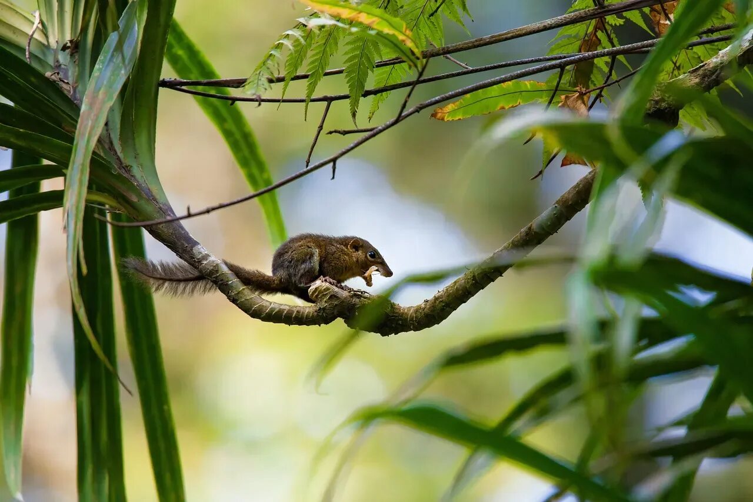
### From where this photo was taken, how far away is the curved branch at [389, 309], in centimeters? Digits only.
94.6

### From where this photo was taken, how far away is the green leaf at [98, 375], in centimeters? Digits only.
104.6

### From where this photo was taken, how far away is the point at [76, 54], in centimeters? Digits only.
101.7

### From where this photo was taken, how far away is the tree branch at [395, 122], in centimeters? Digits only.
82.9

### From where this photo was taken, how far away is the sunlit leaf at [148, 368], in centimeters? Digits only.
104.5

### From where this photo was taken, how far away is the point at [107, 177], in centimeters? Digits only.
91.8

